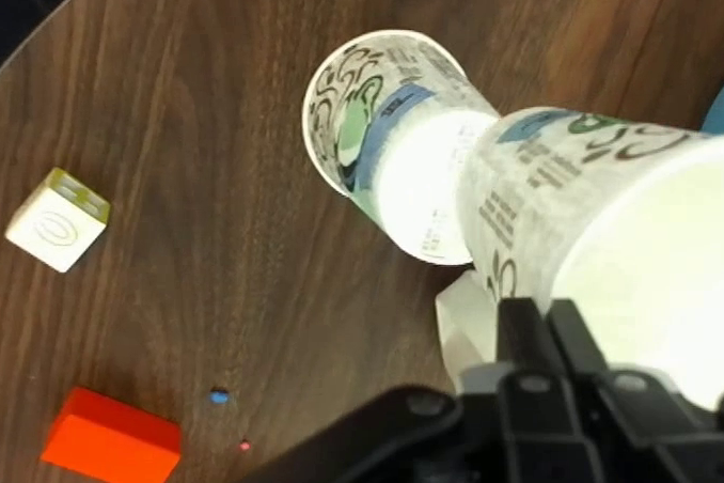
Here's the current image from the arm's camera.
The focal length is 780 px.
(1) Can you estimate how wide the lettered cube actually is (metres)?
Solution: 0.03
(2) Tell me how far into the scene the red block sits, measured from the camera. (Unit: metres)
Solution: 0.39
